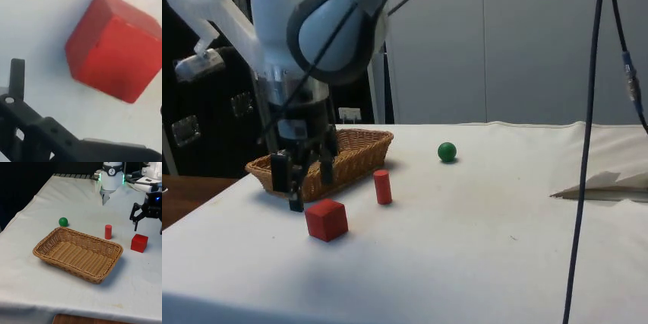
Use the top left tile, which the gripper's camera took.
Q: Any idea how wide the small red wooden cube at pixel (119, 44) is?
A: Looks like 6.7 centimeters.
